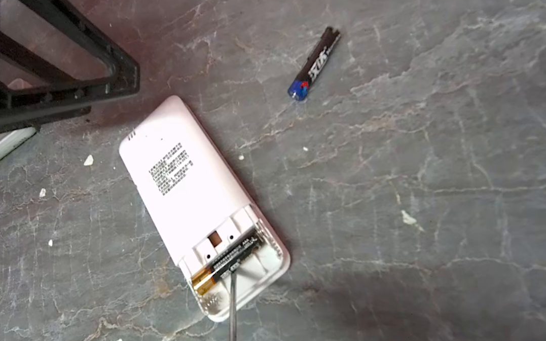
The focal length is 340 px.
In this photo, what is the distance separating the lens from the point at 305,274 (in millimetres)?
172

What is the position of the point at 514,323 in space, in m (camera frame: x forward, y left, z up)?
(0.143, -0.094, -0.057)

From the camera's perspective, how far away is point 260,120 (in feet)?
0.704

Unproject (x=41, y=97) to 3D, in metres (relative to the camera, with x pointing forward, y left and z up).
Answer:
(0.128, 0.092, 0.027)

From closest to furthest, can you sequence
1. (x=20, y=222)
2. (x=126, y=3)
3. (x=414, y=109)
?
(x=414, y=109)
(x=20, y=222)
(x=126, y=3)

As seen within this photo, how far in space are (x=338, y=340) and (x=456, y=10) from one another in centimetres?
17.0

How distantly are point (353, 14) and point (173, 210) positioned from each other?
5.99 inches

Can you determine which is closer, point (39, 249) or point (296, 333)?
point (296, 333)

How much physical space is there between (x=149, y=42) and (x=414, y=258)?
237mm

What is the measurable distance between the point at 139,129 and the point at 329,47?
125 mm

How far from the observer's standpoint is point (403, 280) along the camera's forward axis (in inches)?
6.28

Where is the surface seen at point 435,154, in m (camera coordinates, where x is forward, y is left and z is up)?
(0.177, -0.076, 0.006)

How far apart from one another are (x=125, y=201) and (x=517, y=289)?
21.4cm

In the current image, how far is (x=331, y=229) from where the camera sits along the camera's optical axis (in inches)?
6.97

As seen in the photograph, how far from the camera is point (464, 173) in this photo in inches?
6.71

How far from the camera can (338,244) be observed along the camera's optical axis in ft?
0.568

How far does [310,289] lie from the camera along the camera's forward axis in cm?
16.9

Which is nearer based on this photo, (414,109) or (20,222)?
(414,109)

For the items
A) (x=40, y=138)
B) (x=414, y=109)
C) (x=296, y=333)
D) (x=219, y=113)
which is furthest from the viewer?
(x=40, y=138)

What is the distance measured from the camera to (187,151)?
0.660 ft

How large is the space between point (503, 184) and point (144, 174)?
0.602 feet

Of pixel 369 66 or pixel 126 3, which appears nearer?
pixel 369 66

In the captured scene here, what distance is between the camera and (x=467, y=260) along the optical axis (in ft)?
0.512
